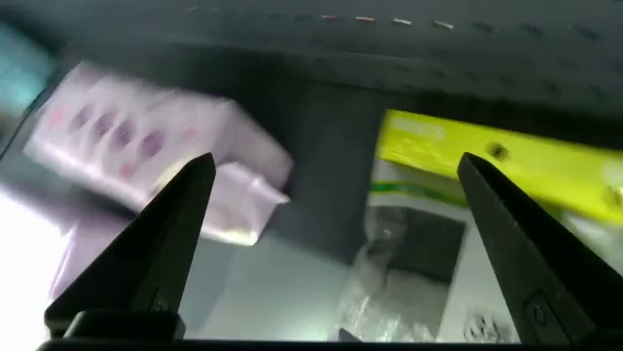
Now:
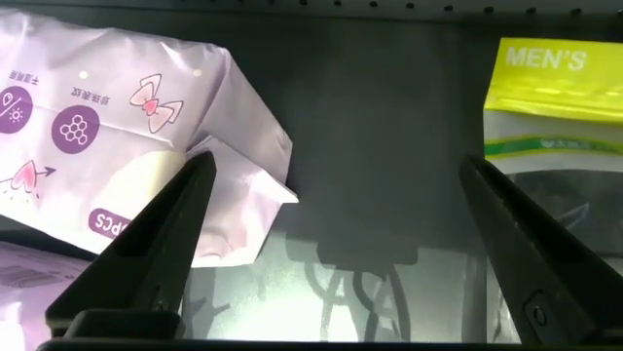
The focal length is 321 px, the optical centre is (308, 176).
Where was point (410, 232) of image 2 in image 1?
[317, 237]
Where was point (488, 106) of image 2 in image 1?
[381, 156]
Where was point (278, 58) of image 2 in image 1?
[268, 104]
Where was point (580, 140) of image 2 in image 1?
[427, 189]
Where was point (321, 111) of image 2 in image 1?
[284, 144]
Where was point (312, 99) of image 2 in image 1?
[281, 135]
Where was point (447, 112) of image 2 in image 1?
[366, 157]
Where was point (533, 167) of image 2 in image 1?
[389, 202]
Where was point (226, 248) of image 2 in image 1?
hidden
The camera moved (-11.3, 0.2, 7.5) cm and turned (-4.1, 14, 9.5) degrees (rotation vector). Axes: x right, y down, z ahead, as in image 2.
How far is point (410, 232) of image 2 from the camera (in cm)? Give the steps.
Match in image 1: (317, 237)
Lens distortion: small
Without the rotation = (317, 237) rotated by (4.1, -14, -9.5) degrees = (246, 219)
Parallax in x = 246 - 410 = -164 px
Pixels from centre = 246 - 308 = -62 px
Depth = (focal length · move right - pixels from centre · move ahead) / parallax = (321 · (-11.3) - (-62) · 7.5) / (-164) = (-3627.3 - (-465)) / (-164) = -3162.3 / (-164) = 19.3 cm
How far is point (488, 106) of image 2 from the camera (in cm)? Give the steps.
Match in image 1: (381, 156)
Lens distortion: small
Without the rotation = (381, 156) rotated by (4.1, -14, -9.5) degrees = (296, 128)
Parallax in x = 296 - 488 = -192 px
Pixels from centre = 296 - 308 = -12 px
Depth = (focal length · move right - pixels from centre · move ahead) / parallax = (321 · (-11.3) - (-12) · 7.5) / (-192) = (-3627.3 - (-90)) / (-192) = -3537.3 / (-192) = 18.4 cm
